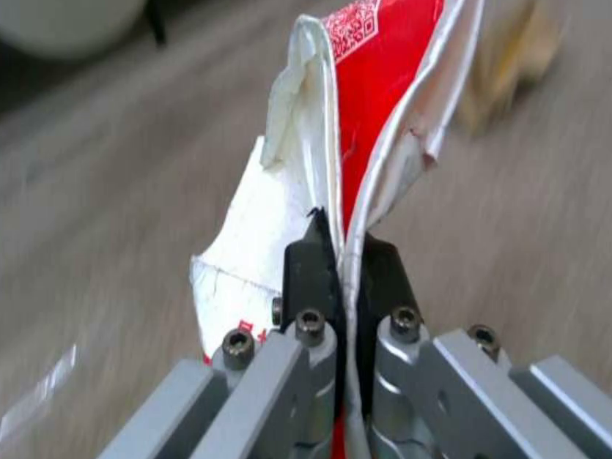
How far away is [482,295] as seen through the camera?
25.7cm

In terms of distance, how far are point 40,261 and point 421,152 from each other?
0.44 m

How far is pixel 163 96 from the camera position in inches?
23.20

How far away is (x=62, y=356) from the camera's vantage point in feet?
1.00

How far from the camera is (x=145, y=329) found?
0.996 ft

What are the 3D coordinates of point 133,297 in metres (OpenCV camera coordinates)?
(-0.162, 0.048, 0.330)

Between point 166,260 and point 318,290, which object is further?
point 166,260

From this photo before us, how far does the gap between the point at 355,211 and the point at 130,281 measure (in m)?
0.30

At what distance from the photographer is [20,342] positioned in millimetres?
326

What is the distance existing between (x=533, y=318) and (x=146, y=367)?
287mm

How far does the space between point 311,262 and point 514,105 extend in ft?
1.19

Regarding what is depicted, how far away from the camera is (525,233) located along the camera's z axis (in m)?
0.28

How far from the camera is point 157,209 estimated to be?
405 mm

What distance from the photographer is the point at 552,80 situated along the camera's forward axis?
0.39 metres

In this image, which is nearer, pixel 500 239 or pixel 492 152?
pixel 500 239

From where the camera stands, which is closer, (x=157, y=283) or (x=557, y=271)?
(x=557, y=271)

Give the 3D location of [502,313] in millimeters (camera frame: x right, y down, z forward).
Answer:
(136, 44, 246)
